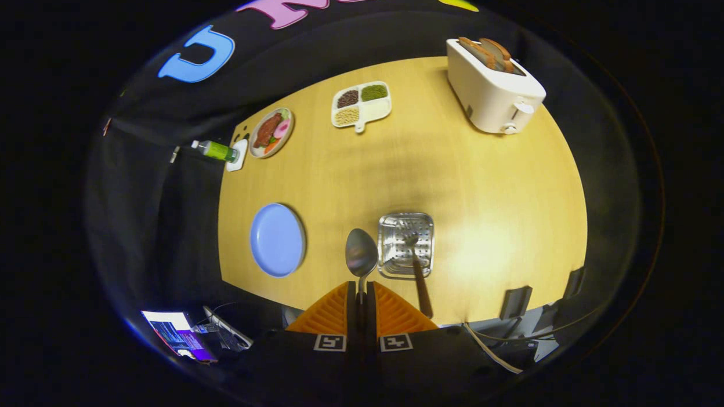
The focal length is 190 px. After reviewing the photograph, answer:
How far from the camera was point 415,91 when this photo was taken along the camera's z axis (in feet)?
1.247

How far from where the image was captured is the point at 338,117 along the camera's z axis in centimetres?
44.4

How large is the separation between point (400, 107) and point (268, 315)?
1.541m

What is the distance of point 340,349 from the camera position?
54 mm

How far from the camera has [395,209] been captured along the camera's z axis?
1.155ft

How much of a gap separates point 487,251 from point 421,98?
0.403 metres

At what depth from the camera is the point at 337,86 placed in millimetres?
499

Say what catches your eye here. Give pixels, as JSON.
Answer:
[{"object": "spoon", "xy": [361, 254]}]

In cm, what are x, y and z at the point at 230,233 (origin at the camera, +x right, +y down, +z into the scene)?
(-49.5, 12.3, 58.2)

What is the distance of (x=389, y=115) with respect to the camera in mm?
395

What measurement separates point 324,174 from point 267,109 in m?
0.532

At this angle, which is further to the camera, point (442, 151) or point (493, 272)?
point (442, 151)

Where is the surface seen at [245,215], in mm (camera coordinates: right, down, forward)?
(-387, 42, 549)

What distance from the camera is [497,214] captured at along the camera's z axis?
271 millimetres

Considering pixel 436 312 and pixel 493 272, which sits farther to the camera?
pixel 436 312

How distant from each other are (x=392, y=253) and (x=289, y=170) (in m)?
0.374

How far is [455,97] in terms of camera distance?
33.5 cm

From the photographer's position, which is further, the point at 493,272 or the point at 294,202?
the point at 294,202
